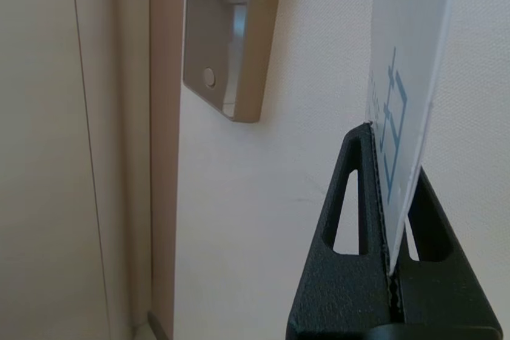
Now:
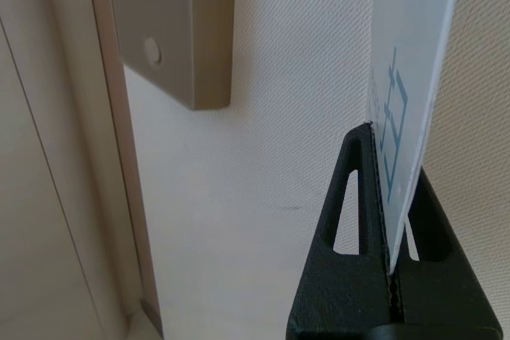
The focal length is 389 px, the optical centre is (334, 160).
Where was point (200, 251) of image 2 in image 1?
[221, 237]
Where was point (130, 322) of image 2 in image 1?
[135, 334]
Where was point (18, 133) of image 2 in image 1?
[74, 141]
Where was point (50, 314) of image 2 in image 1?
[68, 311]
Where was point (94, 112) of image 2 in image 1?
[137, 130]
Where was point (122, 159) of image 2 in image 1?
[154, 174]
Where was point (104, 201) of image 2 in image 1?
[132, 210]
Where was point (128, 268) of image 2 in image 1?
[142, 278]
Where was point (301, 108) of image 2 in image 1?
[309, 118]
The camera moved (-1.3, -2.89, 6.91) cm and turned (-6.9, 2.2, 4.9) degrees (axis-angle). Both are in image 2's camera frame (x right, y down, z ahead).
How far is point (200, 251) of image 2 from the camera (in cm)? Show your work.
Same point in image 1: (221, 237)
Lens distortion: small
Without the rotation = (221, 237) rotated by (6.9, -2.2, -4.9) degrees = (212, 200)
Parallax in y = 200 - 251 = -51 px
Pixels from centre = 200 - 160 = 40 px
Depth = (focal length * move down - pixels from centre * move ahead) / parallax = (389 * (-2.89) - 40 * 6.91) / (-51) = (-1124.21 - 276.4) / (-51) = -1400.61 / (-51) = 27.5 cm
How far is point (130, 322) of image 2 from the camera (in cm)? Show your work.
Same point in image 1: (135, 334)
Lens distortion: small
Without the rotation = (135, 334) rotated by (6.9, -2.2, -4.9) degrees = (139, 299)
Parallax in y = 299 - 322 = -23 px
Pixels from centre = 299 - 160 = 139 px
Depth = (focal length * move down - pixels from centre * move ahead) / parallax = (389 * (-2.89) - 139 * 6.91) / (-23) = (-1124.21 - 960.49) / (-23) = -2084.7 / (-23) = 90.6 cm
